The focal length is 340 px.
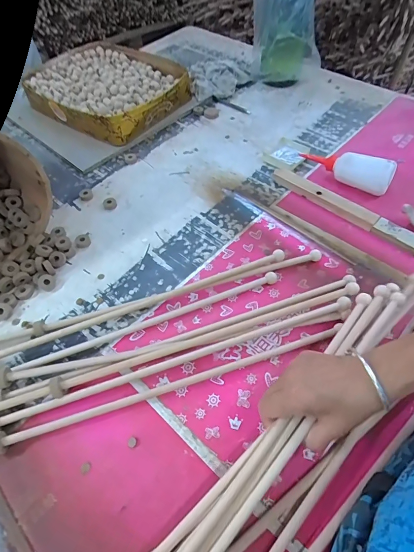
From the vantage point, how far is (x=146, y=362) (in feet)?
1.465

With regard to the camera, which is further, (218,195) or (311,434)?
(218,195)

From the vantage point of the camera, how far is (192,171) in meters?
0.700

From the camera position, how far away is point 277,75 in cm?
85.1

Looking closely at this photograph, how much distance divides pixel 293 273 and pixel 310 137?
0.384 metres

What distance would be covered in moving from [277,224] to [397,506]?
438 millimetres

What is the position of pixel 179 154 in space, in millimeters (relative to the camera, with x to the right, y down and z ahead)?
(-61, -266, 737)

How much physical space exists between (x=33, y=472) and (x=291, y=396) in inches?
11.92

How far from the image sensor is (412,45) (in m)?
1.294

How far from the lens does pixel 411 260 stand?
1.753 feet

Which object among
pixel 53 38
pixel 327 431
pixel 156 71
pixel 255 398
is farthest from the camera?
pixel 53 38

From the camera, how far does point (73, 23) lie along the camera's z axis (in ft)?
7.041

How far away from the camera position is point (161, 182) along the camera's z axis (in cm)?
69.3

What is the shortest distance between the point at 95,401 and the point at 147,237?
0.937 ft

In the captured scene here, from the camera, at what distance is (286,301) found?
48.5 cm

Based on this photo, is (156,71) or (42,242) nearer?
(42,242)

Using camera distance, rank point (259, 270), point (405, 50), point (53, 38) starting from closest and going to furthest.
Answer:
1. point (259, 270)
2. point (405, 50)
3. point (53, 38)

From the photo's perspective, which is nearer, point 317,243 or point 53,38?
point 317,243

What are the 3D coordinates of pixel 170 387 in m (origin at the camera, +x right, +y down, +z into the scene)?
(-0.046, 0.142, 0.431)

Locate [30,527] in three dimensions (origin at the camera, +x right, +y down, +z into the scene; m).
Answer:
(-0.185, 0.264, 0.353)

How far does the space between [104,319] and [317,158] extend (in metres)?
0.498

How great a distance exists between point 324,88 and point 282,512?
3.040ft

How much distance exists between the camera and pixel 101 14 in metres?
2.230
